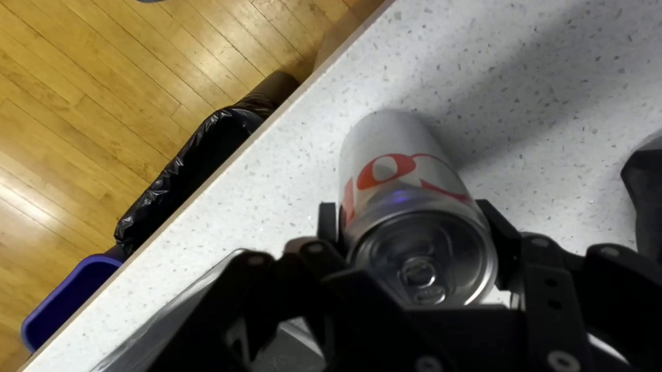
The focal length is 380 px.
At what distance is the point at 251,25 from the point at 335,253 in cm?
100.9

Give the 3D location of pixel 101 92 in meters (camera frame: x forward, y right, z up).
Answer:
(1.088, -0.673, 0.256)

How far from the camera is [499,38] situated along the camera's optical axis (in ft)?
0.637

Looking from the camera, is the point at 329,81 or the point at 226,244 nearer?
the point at 329,81

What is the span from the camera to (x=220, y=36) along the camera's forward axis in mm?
1013

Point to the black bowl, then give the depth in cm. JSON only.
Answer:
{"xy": [646, 201], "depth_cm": 19.9}

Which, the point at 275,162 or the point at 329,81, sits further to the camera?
the point at 275,162

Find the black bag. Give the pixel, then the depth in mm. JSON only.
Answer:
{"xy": [165, 187], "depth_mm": 649}

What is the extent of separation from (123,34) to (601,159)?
113.7 centimetres

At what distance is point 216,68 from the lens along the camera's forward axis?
41.38 inches

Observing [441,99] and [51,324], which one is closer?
[441,99]

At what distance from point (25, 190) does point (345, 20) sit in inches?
46.52

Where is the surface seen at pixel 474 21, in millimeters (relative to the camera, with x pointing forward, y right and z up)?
(191, 70, 81)

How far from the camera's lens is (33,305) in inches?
58.80

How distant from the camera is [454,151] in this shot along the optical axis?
223 mm

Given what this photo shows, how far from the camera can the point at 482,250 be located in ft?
0.441

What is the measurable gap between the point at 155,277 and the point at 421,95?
0.724 feet

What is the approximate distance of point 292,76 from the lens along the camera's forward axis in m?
1.057

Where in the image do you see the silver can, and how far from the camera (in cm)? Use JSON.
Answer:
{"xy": [408, 191], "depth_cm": 13.7}

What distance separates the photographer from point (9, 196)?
4.131 feet
